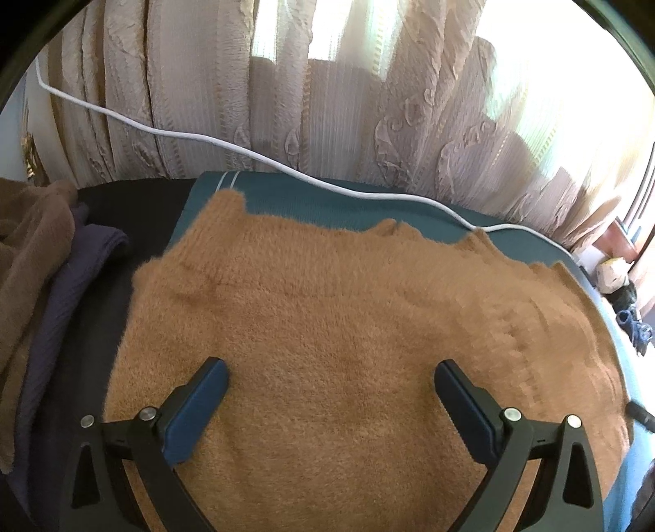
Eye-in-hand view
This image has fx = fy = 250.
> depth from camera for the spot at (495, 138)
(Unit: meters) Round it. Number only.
0.25
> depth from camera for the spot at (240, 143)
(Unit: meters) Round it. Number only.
0.25
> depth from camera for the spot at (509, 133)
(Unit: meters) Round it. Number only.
0.24
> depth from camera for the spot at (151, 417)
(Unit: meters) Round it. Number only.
0.06
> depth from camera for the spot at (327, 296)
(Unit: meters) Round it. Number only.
0.16
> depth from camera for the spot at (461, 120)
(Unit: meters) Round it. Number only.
0.24
